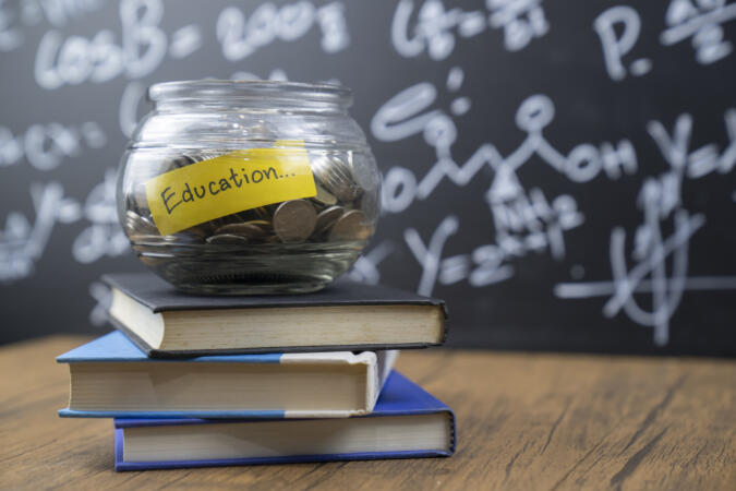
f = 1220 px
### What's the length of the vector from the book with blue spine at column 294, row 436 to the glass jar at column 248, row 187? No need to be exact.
137 mm

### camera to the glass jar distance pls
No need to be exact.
663 mm

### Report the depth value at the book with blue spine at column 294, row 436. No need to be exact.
656 mm

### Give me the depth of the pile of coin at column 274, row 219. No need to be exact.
666 mm

